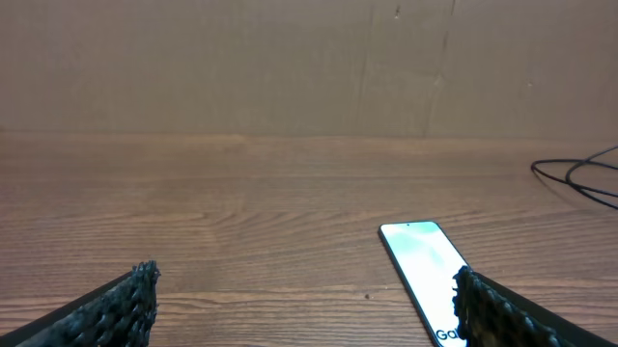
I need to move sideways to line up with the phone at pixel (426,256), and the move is 4.9 inches to the right.
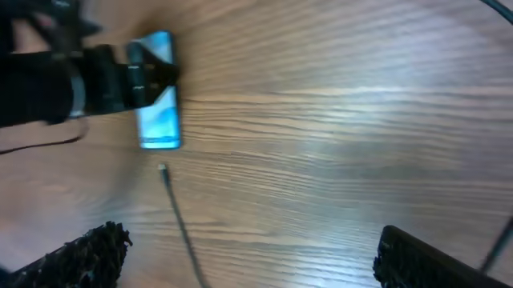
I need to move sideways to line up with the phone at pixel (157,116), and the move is 5.2 inches to the left.
